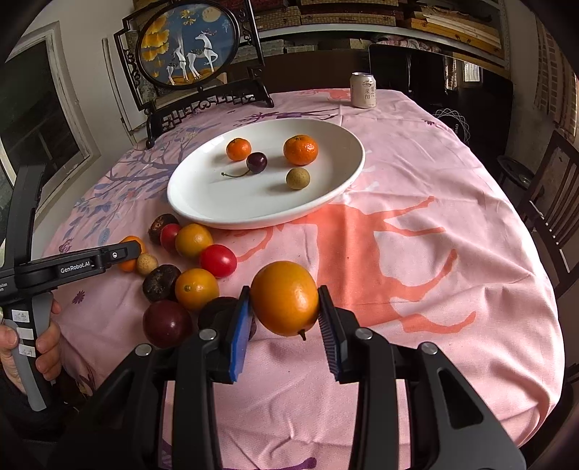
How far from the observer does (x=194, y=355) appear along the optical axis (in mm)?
62

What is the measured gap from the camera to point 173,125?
22.32 inches

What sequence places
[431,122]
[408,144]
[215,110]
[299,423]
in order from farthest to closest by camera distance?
1. [215,110]
2. [431,122]
3. [408,144]
4. [299,423]

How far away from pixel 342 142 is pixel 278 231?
0.161 m

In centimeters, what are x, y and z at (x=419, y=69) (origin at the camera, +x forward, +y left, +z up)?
(180.8, -166.2, 208.1)

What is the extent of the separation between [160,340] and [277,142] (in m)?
0.318

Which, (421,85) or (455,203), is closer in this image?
(455,203)

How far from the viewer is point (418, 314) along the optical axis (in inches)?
4.86

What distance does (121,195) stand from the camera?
1.144ft

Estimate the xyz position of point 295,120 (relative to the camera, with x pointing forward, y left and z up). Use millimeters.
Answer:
(338, -16, 194)

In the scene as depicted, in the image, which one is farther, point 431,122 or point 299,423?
point 431,122

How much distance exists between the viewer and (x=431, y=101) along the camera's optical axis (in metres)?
1.851

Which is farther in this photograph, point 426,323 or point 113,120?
point 113,120

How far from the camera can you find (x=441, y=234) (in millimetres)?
176

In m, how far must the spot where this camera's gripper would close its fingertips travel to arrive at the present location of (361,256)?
0.084

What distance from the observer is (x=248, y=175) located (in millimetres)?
287

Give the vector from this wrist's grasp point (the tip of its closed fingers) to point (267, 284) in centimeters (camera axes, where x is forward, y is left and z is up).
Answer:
(-2.2, 1.0, 1.3)

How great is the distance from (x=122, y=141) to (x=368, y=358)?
173.1 cm

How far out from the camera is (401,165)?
26.1 centimetres

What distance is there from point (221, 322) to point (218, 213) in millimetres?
175

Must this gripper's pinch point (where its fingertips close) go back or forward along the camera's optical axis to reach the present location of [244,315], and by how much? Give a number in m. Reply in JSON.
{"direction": "back", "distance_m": 0.037}

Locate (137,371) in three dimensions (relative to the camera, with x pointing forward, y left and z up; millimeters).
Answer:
(51, 49, -44)

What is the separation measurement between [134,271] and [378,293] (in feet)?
0.821

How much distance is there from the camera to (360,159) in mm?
228

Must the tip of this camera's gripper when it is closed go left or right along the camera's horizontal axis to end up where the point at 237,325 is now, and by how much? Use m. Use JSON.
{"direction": "left", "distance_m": 0.021}

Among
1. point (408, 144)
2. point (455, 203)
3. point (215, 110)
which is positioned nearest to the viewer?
point (455, 203)

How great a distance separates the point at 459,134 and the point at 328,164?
48.95 inches
